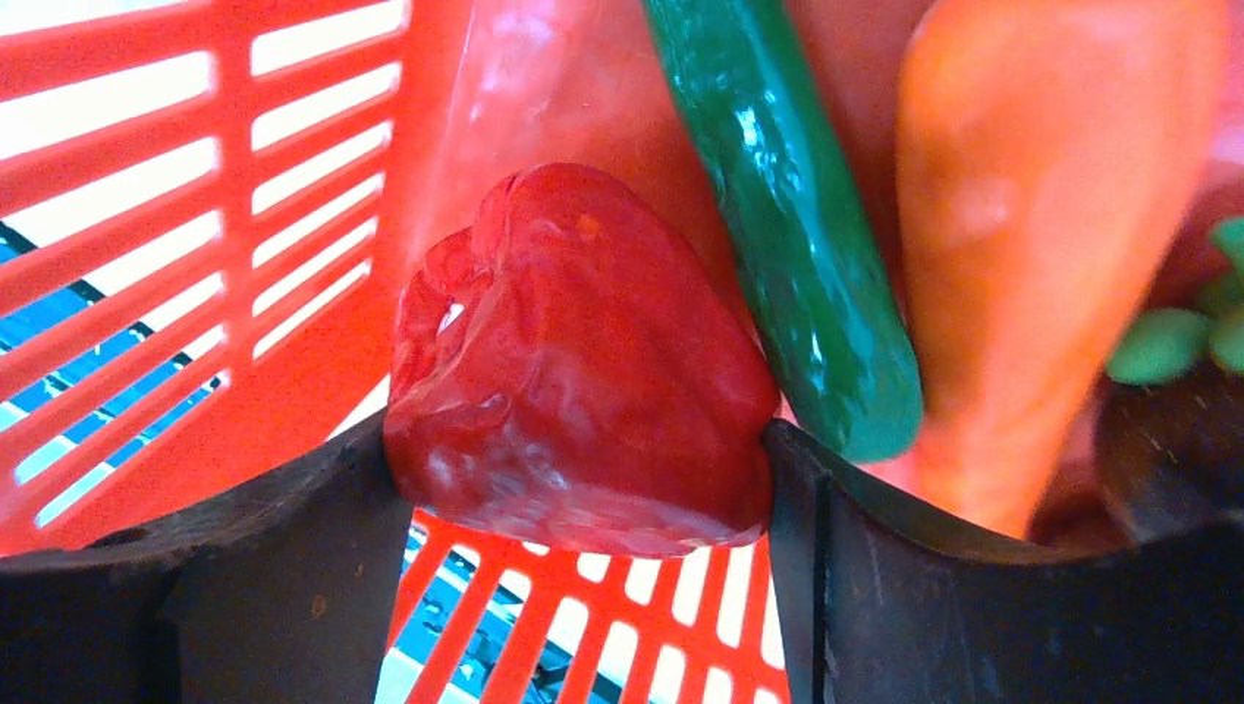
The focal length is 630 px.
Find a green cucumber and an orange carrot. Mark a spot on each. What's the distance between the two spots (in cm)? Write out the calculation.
Green cucumber: at (785, 220), depth ≈ 11.9 cm
Orange carrot: at (1027, 220), depth ≈ 10.5 cm
Difference in the image plane ≈ 3.7 cm
Depth difference = 11.9 − 10.5 = 1.4 cm
Total distance = √(difference in the image plane² + depth difference²) = √(3.7² + 1.4²) = 4.0 cm
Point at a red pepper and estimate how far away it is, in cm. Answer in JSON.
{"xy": [580, 367], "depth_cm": 10.7}
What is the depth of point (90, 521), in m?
0.118
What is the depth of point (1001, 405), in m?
0.129
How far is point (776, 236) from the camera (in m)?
0.121
